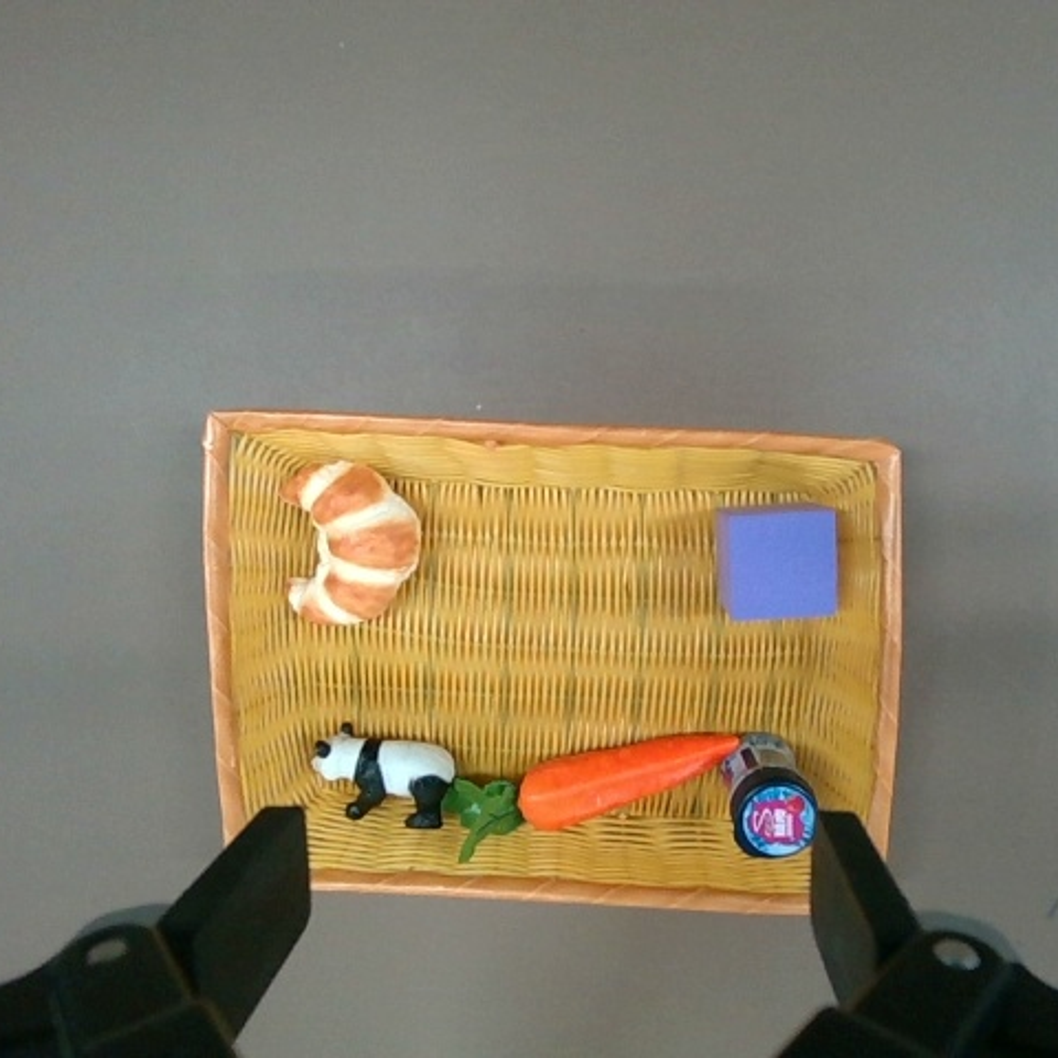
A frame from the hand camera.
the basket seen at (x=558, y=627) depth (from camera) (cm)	55
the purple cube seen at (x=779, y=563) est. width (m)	0.07
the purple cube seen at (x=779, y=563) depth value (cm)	48
